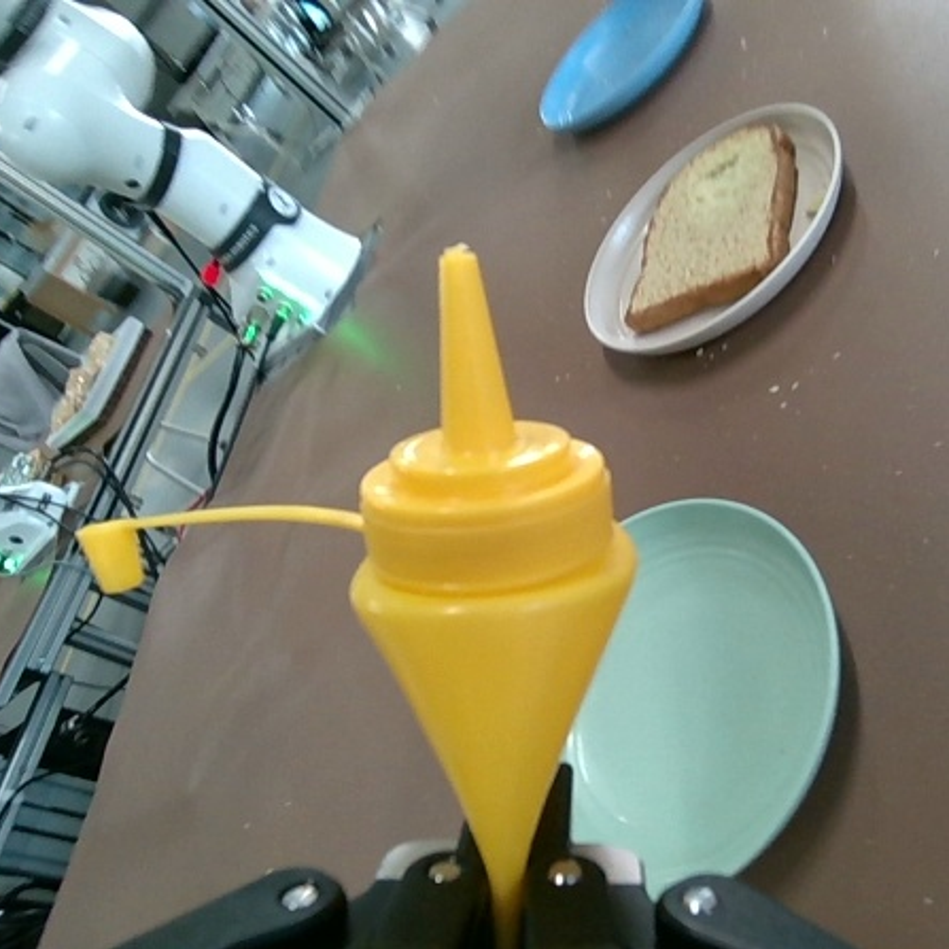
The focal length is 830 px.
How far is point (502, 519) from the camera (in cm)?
10.7
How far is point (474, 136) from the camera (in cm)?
103.1
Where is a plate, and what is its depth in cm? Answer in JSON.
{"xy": [814, 132], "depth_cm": 51.4}
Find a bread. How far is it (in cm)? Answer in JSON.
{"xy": [718, 228], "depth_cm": 52.9}
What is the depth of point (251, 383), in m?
1.124
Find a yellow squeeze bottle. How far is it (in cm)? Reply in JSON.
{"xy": [491, 582], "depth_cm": 10.9}
